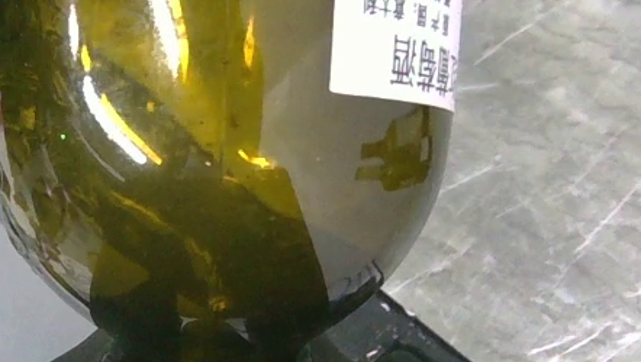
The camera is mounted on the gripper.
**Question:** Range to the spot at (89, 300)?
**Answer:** 3.8 in.

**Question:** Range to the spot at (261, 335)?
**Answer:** 3.9 in.

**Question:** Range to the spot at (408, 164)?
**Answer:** 4.0 in.

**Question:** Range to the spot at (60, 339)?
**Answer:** 15.0 in.

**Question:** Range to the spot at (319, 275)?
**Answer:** 3.8 in.

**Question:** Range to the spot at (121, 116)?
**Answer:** 3.4 in.

